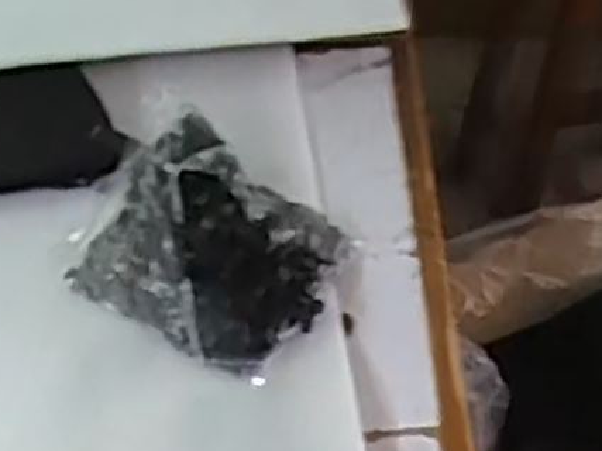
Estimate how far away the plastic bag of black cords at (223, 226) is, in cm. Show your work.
Edge pixels: (125, 155), (336, 275)
Real size ≈ 15.2 cm
Size in pixels = √((336 - 125)² + (275 - 155)²) = 243 px
Focal length ≈ 1120 px
Depth = focal length × real size / size in pixels = 1120 × 15.2 / 243 = 70.1 cm
